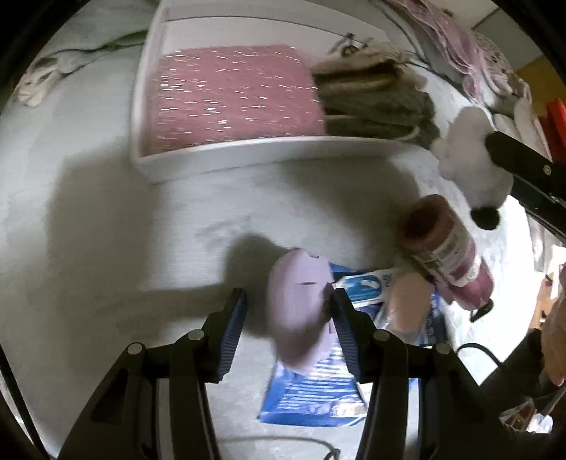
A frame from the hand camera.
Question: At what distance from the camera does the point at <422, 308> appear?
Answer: around 154 mm

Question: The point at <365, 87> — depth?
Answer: around 131 mm

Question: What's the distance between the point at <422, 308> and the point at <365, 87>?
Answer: around 187 mm

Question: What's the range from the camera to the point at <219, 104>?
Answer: around 96 mm

